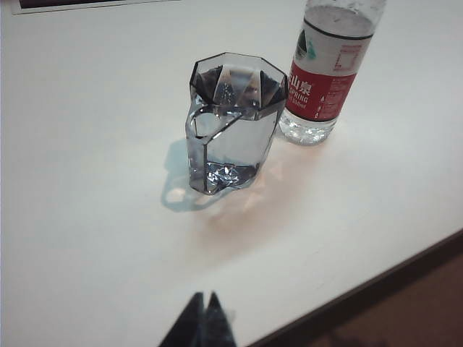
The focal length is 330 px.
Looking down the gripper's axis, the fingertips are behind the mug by 17.1 cm.
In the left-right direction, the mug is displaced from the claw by 0.4 cm to the right.
